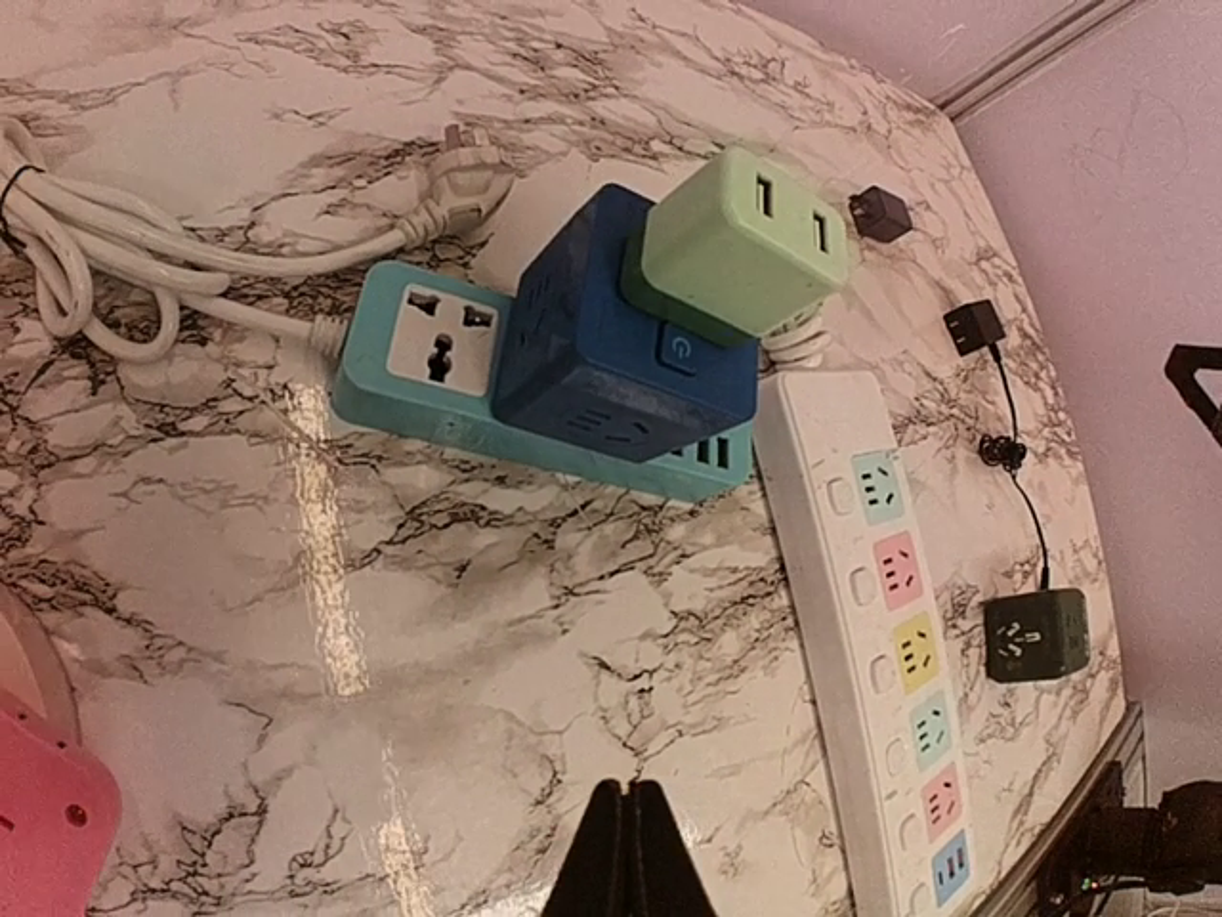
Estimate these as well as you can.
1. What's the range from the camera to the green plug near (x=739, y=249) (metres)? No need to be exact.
Somewhere near 0.13 m.
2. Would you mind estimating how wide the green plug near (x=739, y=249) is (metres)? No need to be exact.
Close to 0.04 m.
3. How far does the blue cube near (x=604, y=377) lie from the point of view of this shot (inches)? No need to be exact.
Somewhere near 6 in.
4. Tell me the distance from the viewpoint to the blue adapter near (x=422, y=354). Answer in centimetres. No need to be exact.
I'd estimate 20 cm.
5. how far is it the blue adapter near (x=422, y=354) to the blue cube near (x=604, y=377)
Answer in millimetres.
Looks like 70 mm.
